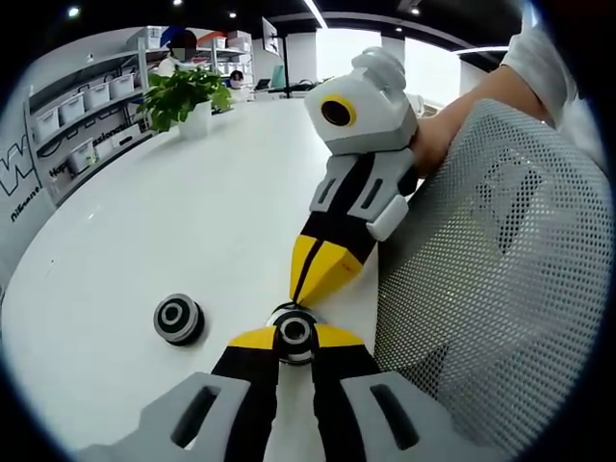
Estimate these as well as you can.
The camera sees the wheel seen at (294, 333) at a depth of 13 cm.
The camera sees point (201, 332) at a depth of 13 cm.
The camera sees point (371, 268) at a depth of 18 cm.
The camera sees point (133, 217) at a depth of 26 cm.
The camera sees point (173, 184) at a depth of 33 cm.
